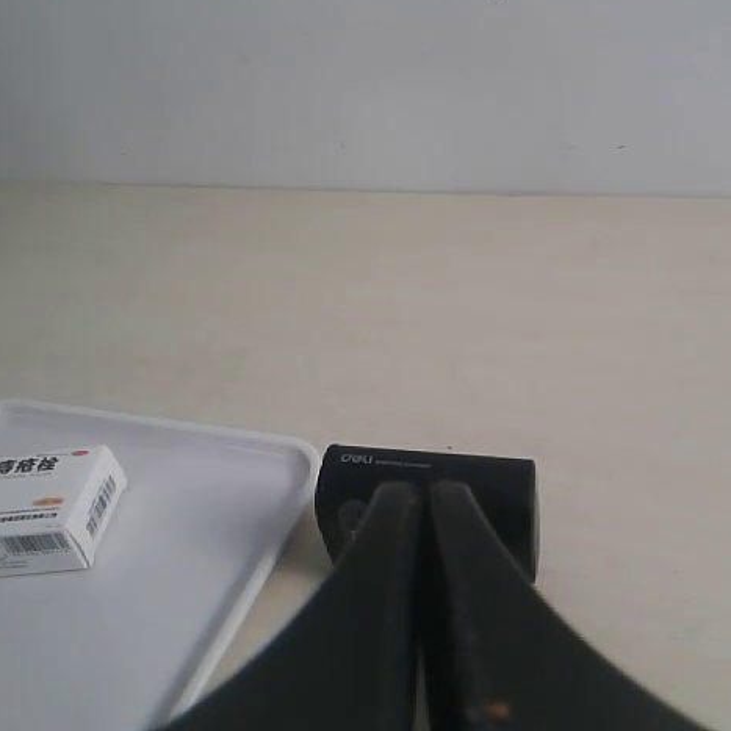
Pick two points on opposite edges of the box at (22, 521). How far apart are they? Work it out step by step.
Real size ≈ 6.5 cm
Opposite edges: (16, 456), (27, 574)
Size in the image = sqrt((27 - 16)^2 + (574 - 456)^2) = 119 px
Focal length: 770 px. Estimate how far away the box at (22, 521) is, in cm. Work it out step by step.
Distance = focal length * real size / size in the image = 770 * 6.5 / 119 = 42.1 cm
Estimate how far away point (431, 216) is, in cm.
65.8
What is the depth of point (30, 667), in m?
0.360
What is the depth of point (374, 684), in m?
0.066
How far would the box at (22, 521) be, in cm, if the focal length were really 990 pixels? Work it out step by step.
Distance = focal length * real size / size in the image = 990 * 6.5 / 119 = 54.1 cm
